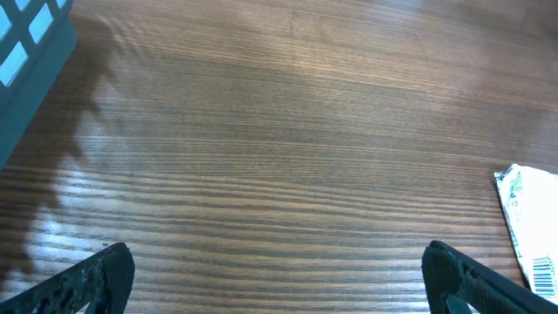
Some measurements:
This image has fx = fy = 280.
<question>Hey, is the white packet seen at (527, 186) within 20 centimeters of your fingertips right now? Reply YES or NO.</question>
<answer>NO</answer>
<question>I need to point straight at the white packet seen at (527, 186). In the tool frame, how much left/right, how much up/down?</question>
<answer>21.5 centimeters to the right and 5.7 centimeters down</answer>
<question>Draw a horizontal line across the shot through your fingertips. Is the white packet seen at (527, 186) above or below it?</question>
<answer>above</answer>
